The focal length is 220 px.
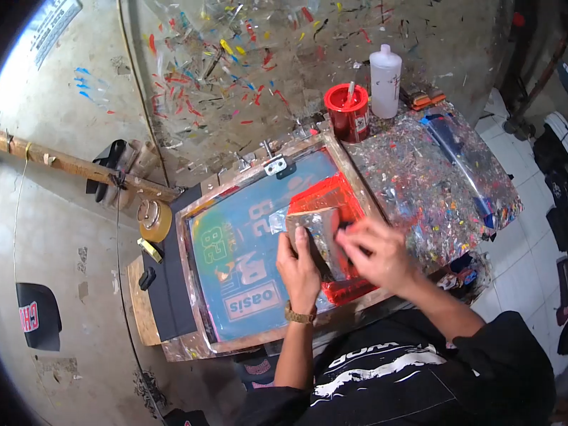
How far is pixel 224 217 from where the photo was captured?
0.655 m

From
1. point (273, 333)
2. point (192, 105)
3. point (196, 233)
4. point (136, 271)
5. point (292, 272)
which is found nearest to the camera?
point (292, 272)

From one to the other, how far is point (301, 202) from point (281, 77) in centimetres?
34.6

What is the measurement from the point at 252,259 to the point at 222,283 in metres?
0.118

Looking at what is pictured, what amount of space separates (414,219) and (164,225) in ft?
2.599

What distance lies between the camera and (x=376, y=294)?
395 millimetres

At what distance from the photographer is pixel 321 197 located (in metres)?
0.559

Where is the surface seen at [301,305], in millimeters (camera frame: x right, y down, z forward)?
(25, 147, 327)

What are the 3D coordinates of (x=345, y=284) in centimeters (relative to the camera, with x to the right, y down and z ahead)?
(13.5, 16.1, 46.0)

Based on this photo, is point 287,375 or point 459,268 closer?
point 287,375

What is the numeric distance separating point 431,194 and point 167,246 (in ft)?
2.767

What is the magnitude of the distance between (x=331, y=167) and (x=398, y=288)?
0.388 metres

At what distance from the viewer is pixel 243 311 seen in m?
0.532

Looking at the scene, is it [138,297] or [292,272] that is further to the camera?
[138,297]

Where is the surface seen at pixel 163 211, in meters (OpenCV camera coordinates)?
(-0.440, -0.006, 0.713)

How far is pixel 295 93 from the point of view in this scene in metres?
0.571

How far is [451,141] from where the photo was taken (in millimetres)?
463

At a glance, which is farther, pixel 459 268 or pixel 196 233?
pixel 459 268

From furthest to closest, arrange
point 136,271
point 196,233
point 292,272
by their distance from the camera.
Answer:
1. point 136,271
2. point 196,233
3. point 292,272

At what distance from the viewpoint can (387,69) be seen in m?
0.407

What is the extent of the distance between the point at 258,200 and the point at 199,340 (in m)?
0.471

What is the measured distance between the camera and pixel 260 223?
0.595 meters

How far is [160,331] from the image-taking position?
61.7 centimetres
